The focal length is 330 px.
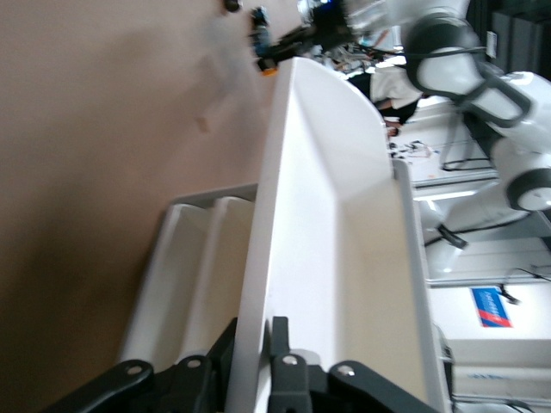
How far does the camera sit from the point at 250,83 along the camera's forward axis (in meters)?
0.75

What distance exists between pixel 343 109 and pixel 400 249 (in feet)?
0.45

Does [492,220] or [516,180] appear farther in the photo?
[492,220]

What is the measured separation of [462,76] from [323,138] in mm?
286

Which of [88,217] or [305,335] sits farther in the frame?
[88,217]

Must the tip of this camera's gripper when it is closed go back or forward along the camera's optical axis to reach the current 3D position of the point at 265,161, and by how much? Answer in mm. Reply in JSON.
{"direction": "forward", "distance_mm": 21}

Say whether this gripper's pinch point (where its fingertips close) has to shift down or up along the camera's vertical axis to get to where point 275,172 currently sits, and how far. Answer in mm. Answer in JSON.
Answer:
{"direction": "up", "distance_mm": 82}

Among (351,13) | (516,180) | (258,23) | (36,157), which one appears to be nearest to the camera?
(36,157)

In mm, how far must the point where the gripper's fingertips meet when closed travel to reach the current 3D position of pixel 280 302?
55

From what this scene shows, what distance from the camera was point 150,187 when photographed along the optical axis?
15.73 inches

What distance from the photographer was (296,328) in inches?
9.08

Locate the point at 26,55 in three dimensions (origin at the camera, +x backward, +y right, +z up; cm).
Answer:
(-27.9, -21.2, 13.0)

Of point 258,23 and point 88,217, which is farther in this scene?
point 258,23

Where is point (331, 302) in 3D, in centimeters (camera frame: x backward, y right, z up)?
(-29.1, 4.6, -8.1)

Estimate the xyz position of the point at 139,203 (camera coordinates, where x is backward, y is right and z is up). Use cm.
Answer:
(-37.9, -15.8, 0.8)

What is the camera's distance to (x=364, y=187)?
348 mm

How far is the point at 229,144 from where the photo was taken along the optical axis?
2.016 feet

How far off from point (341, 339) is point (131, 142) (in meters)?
0.31

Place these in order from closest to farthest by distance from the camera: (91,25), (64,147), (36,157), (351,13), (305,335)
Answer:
(305,335), (36,157), (64,147), (91,25), (351,13)

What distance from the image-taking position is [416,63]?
0.46 meters

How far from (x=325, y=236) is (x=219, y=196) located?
14.5 cm

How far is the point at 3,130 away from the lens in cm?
25.4

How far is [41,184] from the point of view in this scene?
0.907 ft

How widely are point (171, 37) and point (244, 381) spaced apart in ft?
1.64

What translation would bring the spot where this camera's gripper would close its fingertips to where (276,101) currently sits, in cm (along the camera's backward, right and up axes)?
(-5.4, 0.9, 13.3)

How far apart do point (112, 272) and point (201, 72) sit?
367 millimetres

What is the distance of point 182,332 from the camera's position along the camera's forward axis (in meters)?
0.33
